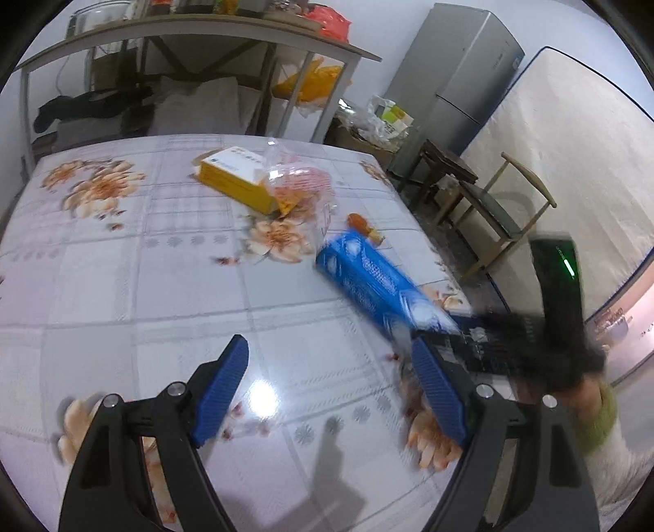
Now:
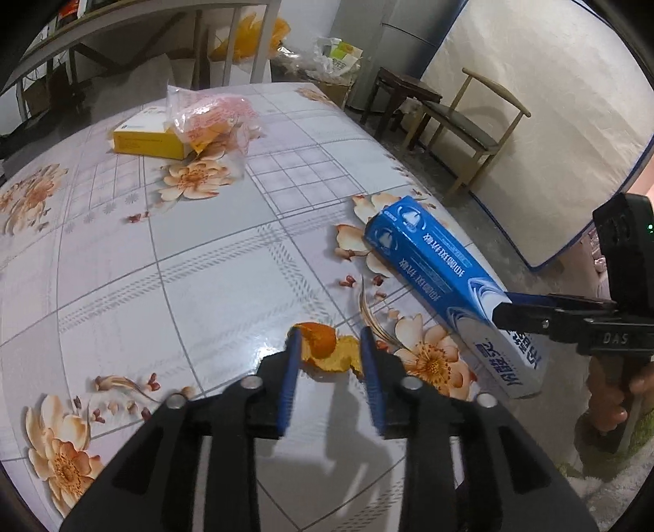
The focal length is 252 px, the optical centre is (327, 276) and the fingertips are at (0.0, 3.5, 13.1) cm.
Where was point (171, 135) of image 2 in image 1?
[262, 188]
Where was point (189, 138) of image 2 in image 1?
[276, 195]
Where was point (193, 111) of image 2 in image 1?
[286, 170]
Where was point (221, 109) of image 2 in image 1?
[309, 177]
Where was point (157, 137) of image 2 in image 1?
[248, 186]
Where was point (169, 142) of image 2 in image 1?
[258, 194]
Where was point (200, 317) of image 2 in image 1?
[286, 366]
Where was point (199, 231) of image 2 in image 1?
[286, 292]
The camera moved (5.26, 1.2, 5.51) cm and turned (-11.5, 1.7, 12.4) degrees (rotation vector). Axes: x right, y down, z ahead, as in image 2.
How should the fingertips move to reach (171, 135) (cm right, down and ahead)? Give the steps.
Same point in image 1: (262, 188)
Lens distortion: too large to triangulate
Depth by eye ≈ 18.8 cm
Right of the camera ≈ -15.8 cm
Down from the camera ≈ -14.2 cm
Offset = (right, down, depth) - fingertips = (-15.8, -14.2, 18.8) - (0.0, 3.5, 13.1) = (-15.8, -17.7, 5.7) cm
Would the fingertips close on that exact spot? no
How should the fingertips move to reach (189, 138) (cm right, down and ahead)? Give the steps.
Same point in image 1: (276, 195)
Lens distortion: too large to triangulate
Depth by eye ≈ 19.4 cm
Right of the camera ≈ -13.7 cm
Down from the camera ≈ -13.7 cm
Offset = (right, down, depth) - fingertips = (-13.7, -13.7, 19.4) - (0.0, 3.5, 13.1) = (-13.7, -17.2, 6.3) cm
Would the fingertips close on that exact spot? no
